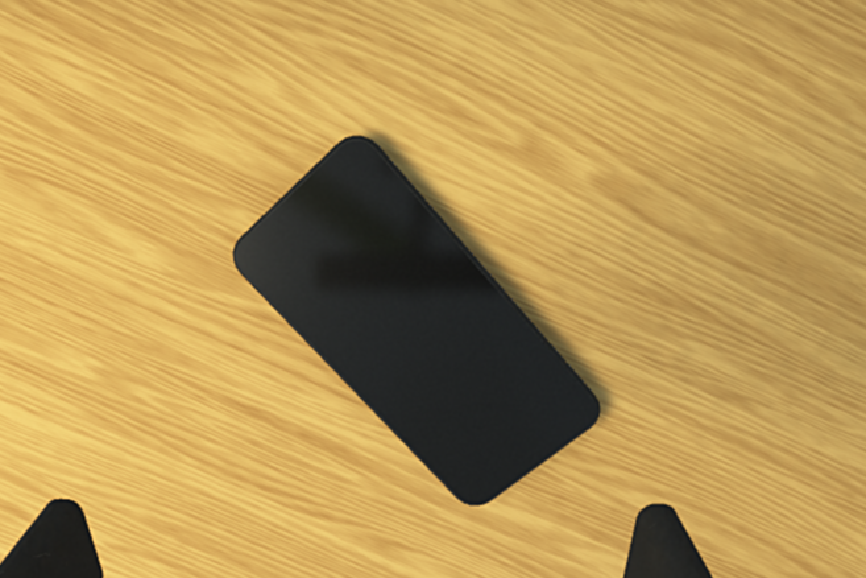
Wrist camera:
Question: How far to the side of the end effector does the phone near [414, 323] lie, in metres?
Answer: Right: 0.012 m.

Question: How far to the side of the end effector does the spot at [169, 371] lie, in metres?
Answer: Left: 0.097 m.

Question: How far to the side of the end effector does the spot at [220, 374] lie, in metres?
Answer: Left: 0.074 m.

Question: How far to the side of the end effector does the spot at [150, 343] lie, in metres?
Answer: Left: 0.104 m.

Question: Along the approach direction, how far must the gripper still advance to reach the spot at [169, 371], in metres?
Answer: 0.136 m.

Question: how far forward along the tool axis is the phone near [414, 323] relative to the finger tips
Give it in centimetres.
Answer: 13.0 cm.

